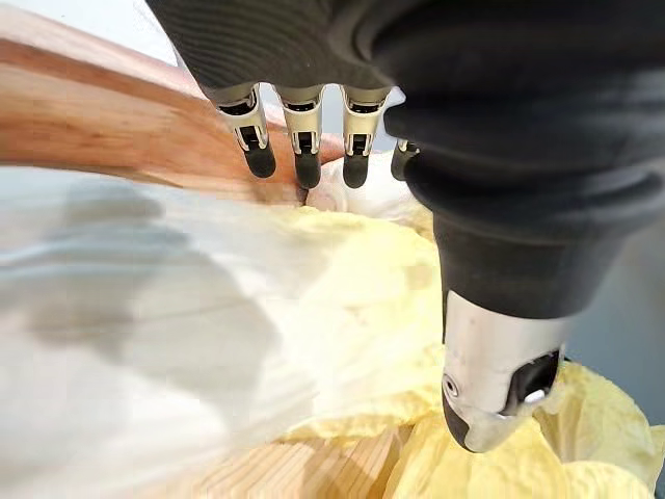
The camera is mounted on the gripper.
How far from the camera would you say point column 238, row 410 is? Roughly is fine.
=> 0.14m
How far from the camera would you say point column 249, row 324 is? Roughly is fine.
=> 0.16m
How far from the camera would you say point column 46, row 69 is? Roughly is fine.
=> 0.13m
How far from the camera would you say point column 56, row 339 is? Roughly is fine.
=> 0.12m
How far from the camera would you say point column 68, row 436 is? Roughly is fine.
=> 0.10m
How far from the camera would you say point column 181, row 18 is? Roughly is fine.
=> 0.07m
